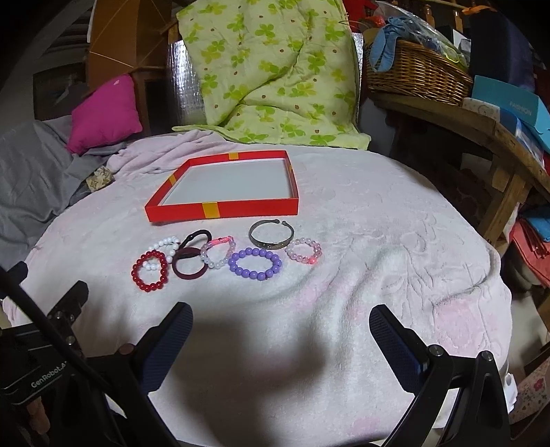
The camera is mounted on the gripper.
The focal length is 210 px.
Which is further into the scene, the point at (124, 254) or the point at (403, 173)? The point at (403, 173) lies farther out.
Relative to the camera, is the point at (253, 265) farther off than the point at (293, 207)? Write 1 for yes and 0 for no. 0
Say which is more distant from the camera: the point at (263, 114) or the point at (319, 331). The point at (263, 114), it's more distant.
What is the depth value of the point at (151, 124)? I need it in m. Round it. About 0.89 meters from the camera.
